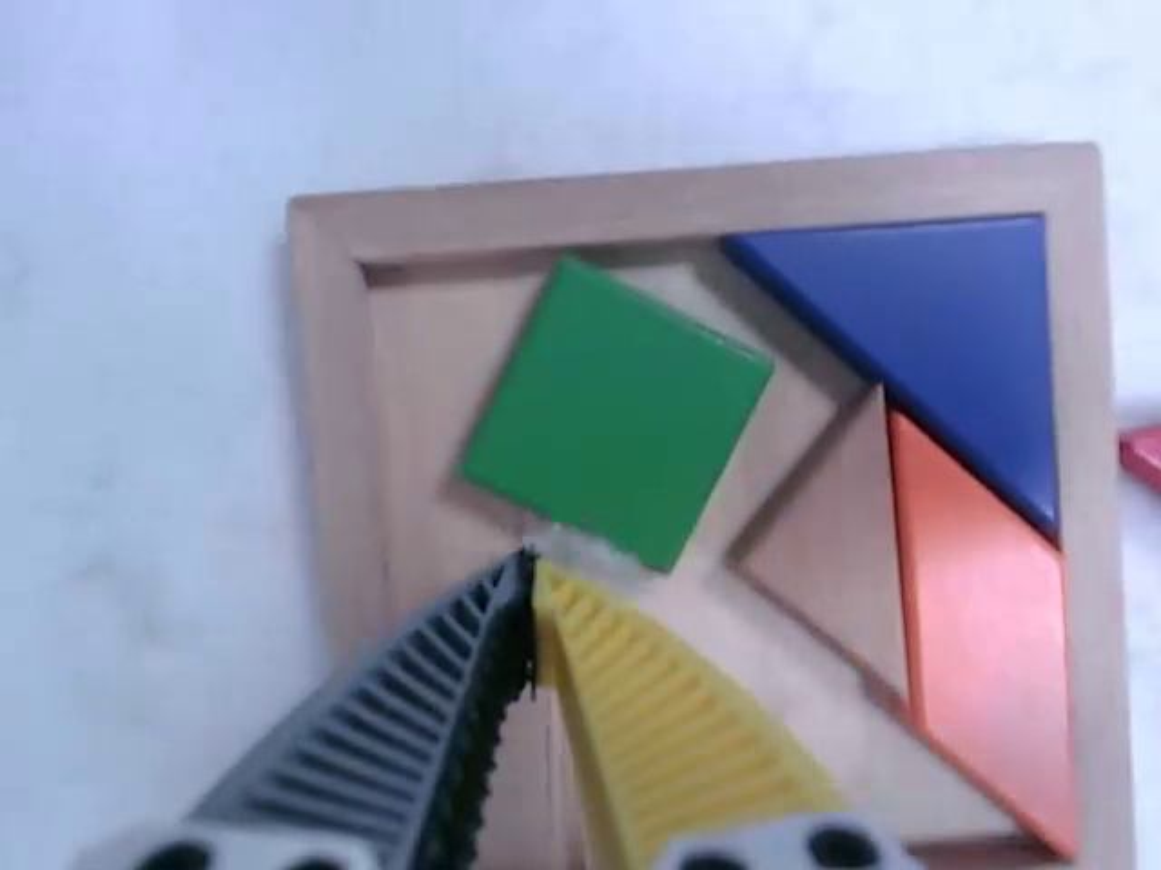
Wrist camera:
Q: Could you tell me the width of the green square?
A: 0.037 metres
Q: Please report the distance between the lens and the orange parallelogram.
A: 0.125 metres
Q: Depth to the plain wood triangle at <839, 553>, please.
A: 0.125 metres
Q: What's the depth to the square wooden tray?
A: 0.124 metres
